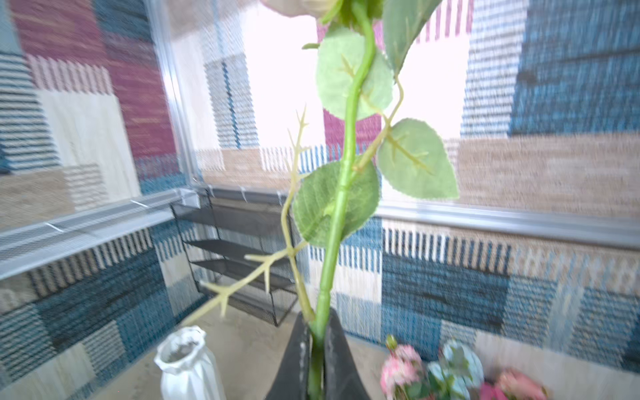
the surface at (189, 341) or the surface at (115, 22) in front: the surface at (189, 341)
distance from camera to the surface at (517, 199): 405 mm
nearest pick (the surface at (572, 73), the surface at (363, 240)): the surface at (572, 73)
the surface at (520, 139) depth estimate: 379 mm
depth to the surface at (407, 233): 520 mm
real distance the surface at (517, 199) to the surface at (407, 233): 205 mm
